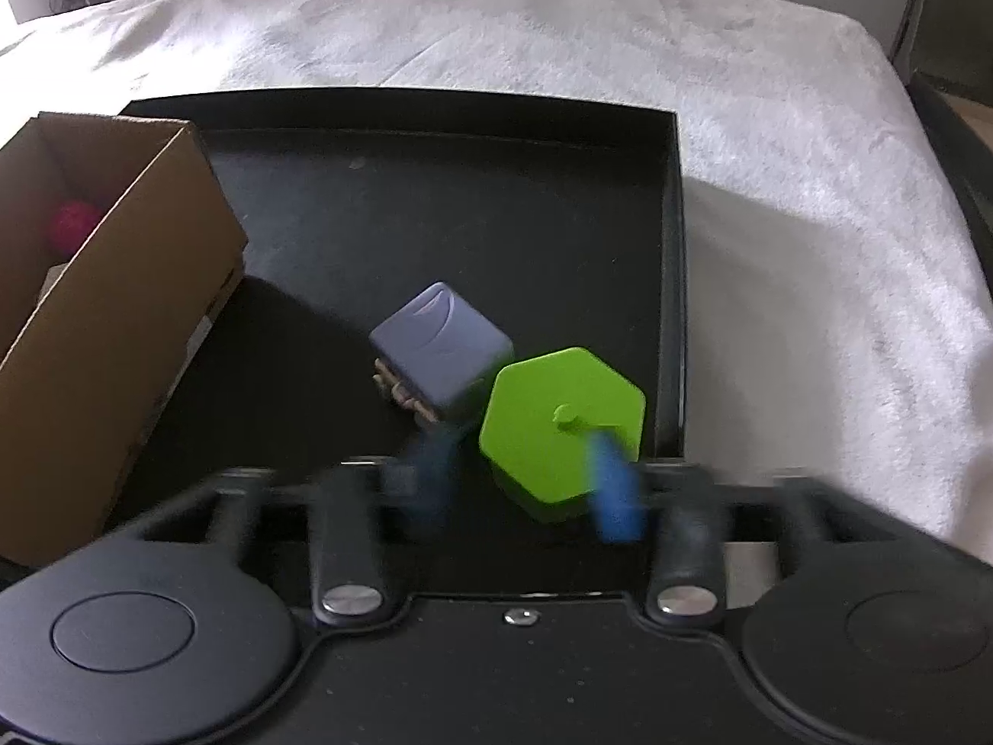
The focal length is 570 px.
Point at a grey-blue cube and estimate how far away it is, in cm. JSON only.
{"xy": [438, 345], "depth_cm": 21.7}
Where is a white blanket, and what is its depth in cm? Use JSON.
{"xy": [846, 352], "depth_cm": 25.2}
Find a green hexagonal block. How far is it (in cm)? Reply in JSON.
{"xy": [544, 404], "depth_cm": 16.4}
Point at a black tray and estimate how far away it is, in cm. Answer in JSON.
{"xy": [544, 208], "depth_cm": 32.0}
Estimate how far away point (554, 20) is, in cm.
49.6
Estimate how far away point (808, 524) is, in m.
0.07
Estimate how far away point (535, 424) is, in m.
0.16
